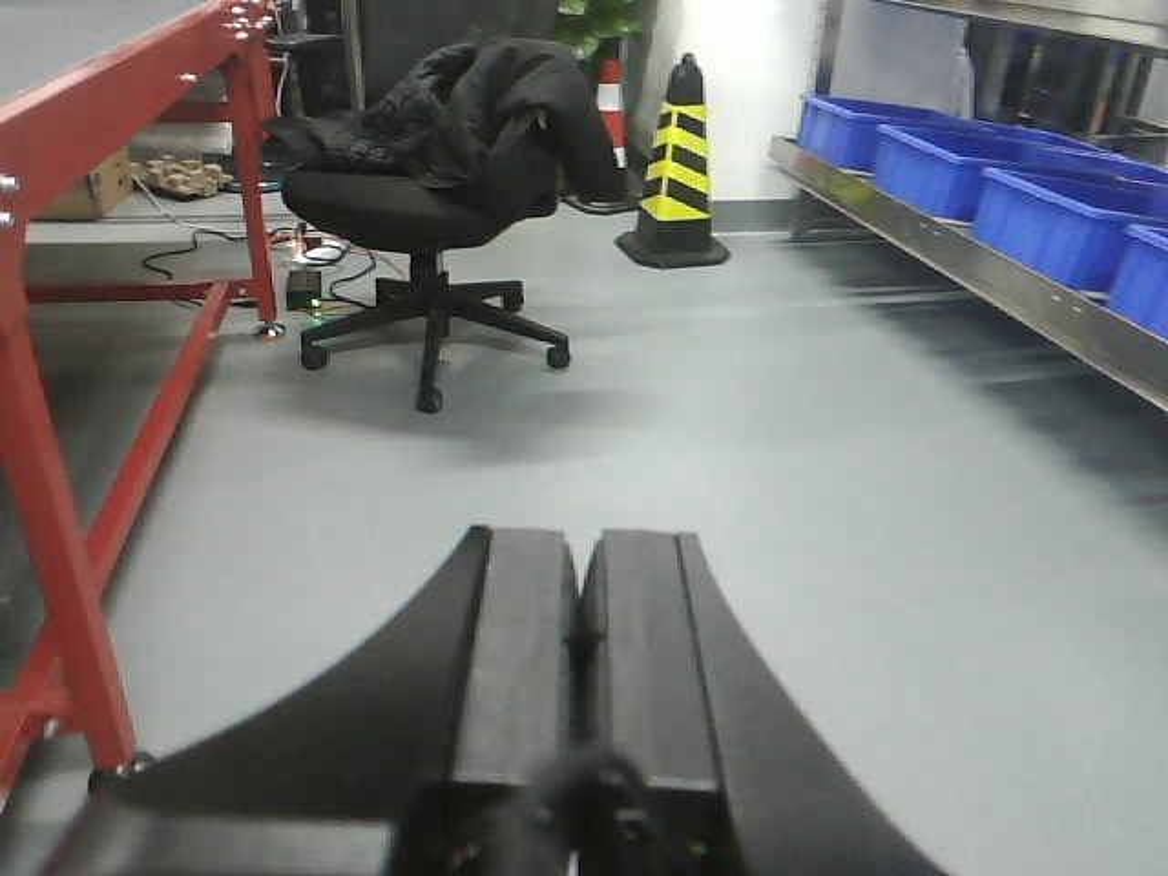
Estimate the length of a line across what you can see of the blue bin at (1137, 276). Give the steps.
Physical span ≈ 18.9 cm
Edges: (1137, 225), (1137, 323)
Span in pixels = 323 - 225 = 98 px
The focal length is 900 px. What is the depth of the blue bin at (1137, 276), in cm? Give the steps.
Distance = focal length * physical span / span in pixels = 900 * 18.9 / 98 = 173.6 cm
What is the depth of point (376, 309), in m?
2.228
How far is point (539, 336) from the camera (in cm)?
225.9
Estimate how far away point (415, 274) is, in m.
2.252
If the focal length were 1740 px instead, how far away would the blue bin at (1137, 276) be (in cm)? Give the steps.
Distance = focal length * physical span / span in pixels = 1740 * 18.9 / 98 = 335.6 cm
